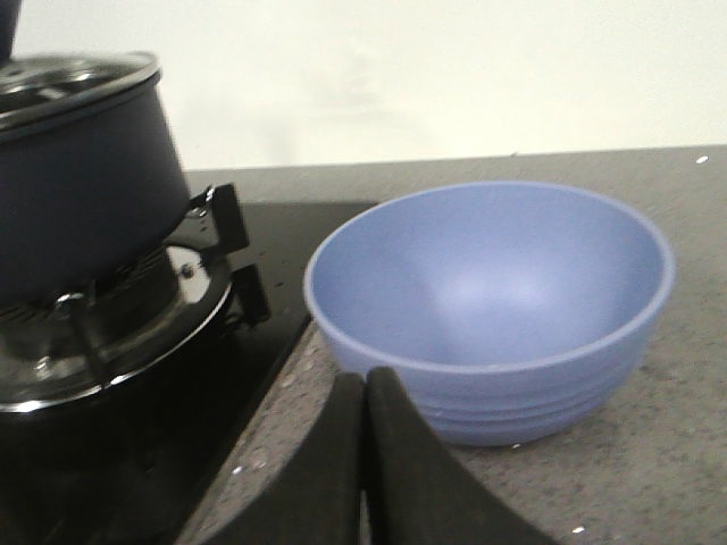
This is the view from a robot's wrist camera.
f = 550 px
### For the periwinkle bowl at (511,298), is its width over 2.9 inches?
yes

